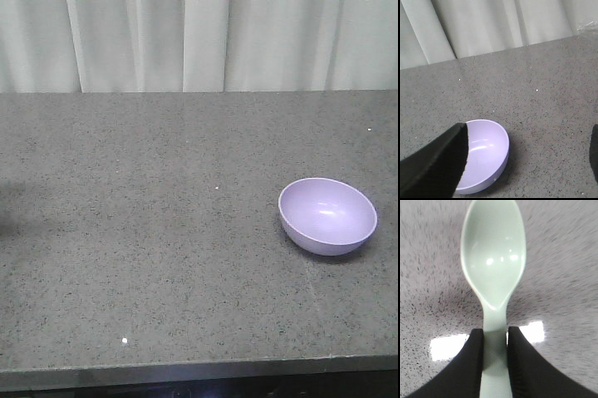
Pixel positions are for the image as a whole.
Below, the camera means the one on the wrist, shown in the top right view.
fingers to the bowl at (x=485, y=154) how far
31.4 centimetres.
